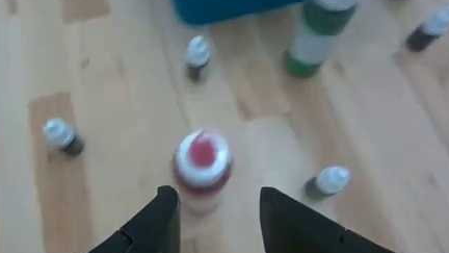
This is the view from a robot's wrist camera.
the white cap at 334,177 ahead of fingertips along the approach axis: 10.9cm
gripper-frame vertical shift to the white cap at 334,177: down: 4.7cm
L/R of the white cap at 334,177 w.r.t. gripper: right
